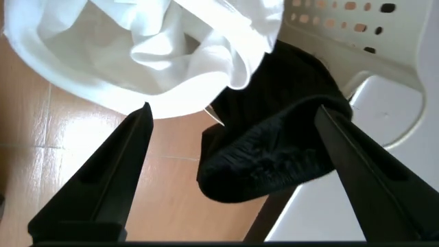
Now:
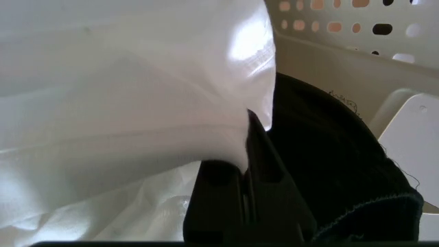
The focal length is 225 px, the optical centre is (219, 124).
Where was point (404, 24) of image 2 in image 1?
[374, 27]
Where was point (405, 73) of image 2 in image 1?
[368, 61]
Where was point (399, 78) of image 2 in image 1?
[364, 64]
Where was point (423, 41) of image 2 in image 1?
[383, 40]
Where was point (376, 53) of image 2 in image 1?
[353, 45]
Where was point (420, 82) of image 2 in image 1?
[376, 68]
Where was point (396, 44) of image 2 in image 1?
[367, 40]
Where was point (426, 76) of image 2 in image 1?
[380, 65]
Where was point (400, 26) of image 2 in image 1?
[372, 28]
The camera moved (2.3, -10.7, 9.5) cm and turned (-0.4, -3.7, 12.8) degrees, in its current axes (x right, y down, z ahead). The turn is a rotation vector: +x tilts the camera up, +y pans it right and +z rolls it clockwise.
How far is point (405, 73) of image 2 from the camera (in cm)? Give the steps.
Same point in image 1: (368, 61)
Lens distortion: small
With the camera's turn undone = (368, 61) rotated by (0.4, 3.7, -12.8) degrees = (371, 22)
Parallax in y = 22 - 73 = -51 px
Pixels from centre = 22 - 124 = -102 px
Depth = (focal length · move down - pixels from centre · move ahead) / parallax = (225 · (-10.7) - (-102) · 9.5) / (-51) = (-2407.5 - (-969)) / (-51) = -1438.5 / (-51) = 28.2 cm
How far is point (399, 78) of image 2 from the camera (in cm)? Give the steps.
Same point in image 1: (364, 64)
Lens distortion: small
With the camera's turn undone = (364, 64) rotated by (0.4, 3.7, -12.8) degrees = (368, 26)
Parallax in y = 26 - 78 = -52 px
Pixels from centre = 26 - 124 = -98 px
Depth = (focal length · move down - pixels from centre · move ahead) / parallax = (225 · (-10.7) - (-98) · 9.5) / (-52) = (-2407.5 - (-931)) / (-52) = -1476.5 / (-52) = 28.4 cm
